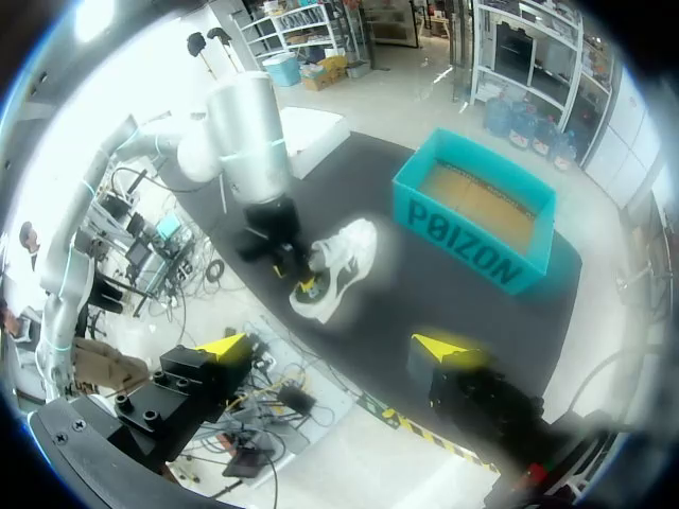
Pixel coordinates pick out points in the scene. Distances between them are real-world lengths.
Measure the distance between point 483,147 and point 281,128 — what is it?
541mm

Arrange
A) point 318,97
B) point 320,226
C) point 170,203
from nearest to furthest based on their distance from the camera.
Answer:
point 320,226 → point 170,203 → point 318,97

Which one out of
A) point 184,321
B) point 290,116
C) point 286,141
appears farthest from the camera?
point 184,321

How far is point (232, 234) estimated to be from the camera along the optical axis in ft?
2.399

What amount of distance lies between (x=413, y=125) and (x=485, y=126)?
2.713 ft

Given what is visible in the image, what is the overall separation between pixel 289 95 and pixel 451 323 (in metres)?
3.646

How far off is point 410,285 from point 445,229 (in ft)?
0.525

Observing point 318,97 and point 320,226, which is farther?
point 318,97

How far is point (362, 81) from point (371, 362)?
3488mm

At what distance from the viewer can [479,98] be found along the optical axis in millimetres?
1719

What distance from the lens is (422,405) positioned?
1.306 ft

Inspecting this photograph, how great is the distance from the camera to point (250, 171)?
0.265 metres

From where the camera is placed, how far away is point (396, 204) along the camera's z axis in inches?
21.08

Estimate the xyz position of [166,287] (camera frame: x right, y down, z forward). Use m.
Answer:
(-1.599, 0.292, 1.716)

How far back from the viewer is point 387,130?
1.888m

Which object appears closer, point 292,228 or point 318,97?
point 292,228

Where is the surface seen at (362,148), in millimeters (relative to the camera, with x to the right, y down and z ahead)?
(111, -400, 753)

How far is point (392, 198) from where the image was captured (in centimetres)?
63.5

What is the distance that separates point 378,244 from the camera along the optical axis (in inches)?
23.08

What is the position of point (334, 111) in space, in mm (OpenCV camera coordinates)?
(31, -1707, 2231)

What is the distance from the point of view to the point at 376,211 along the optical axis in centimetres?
62.9

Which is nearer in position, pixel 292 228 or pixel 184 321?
pixel 292 228

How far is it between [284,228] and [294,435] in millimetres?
1078
